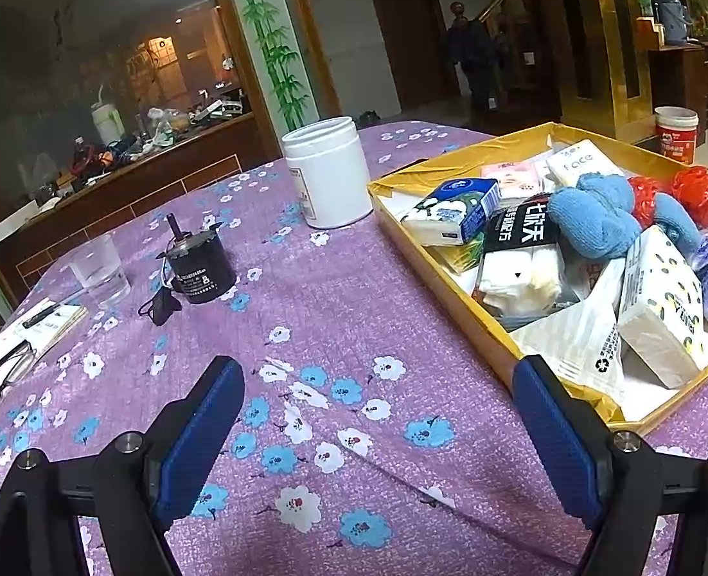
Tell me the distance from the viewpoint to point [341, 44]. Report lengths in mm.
4104 mm
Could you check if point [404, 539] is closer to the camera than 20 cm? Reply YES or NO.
YES
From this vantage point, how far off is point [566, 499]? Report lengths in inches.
2.7 in
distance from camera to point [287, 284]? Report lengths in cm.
35.0 cm
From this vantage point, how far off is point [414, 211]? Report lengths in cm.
29.7 cm
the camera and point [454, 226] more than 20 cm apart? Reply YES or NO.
YES
